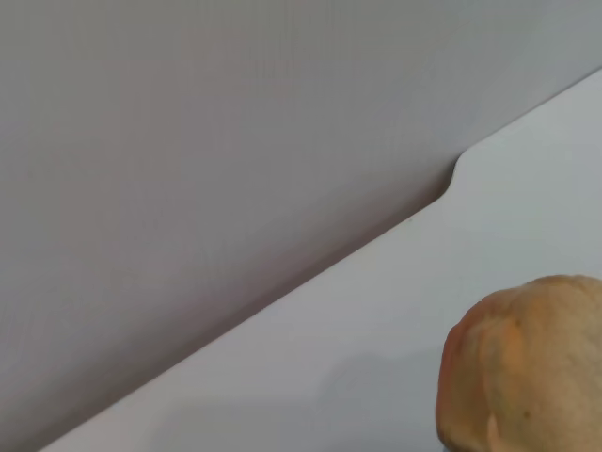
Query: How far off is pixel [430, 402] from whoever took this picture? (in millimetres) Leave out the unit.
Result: 311
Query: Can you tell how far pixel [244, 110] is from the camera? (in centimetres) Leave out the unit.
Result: 27.3
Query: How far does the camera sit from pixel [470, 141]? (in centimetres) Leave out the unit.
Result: 44.0
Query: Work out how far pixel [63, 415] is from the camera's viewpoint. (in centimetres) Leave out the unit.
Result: 33.4
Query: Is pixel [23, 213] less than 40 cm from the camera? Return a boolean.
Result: true
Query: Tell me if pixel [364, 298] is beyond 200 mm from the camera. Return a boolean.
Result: true
